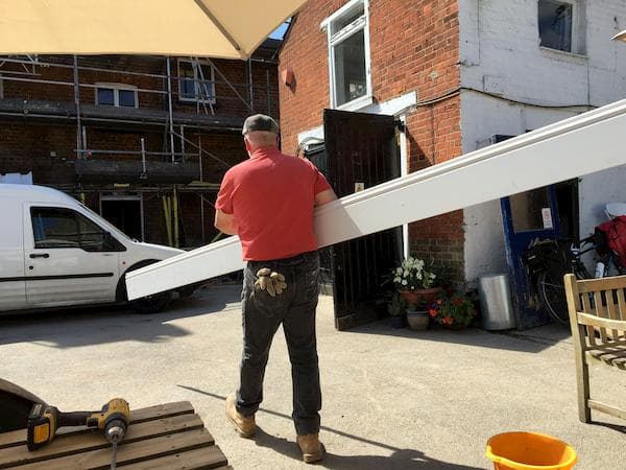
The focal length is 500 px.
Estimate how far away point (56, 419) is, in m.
1.72
